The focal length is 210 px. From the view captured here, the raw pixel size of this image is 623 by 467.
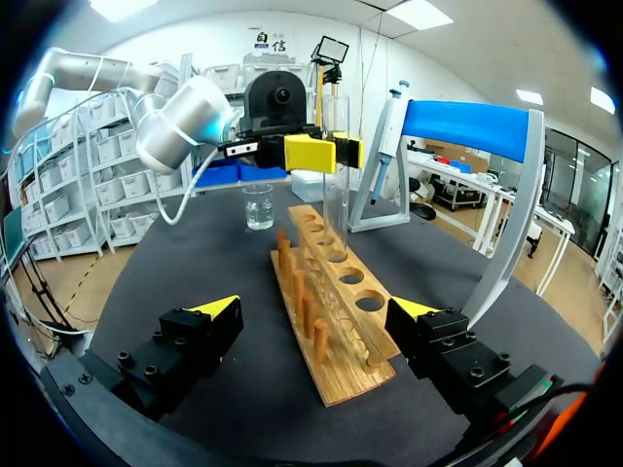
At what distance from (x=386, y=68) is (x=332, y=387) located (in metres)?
3.28

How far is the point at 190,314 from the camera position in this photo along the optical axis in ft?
0.22

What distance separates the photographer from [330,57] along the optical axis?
129.5 centimetres

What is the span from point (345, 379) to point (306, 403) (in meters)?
0.04

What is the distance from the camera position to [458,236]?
2.01 meters

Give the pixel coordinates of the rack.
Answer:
(331, 322)

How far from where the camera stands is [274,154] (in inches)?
7.49

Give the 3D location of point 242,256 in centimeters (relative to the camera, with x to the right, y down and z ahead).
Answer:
(-12.3, 4.9, 32.9)

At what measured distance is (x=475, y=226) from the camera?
2270mm

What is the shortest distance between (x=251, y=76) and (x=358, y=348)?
1939mm

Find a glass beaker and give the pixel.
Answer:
[260,206]

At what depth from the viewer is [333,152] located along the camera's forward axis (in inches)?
4.99

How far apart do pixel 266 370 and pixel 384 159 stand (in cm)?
33.2

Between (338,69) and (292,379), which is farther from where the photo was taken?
(338,69)

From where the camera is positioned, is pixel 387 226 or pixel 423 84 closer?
pixel 387 226

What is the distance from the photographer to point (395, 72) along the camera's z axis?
220.8 centimetres

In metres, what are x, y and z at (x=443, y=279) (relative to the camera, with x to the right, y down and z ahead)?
(0.202, 0.083, 0.273)

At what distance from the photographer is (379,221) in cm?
43.4

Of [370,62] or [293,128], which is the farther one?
[370,62]
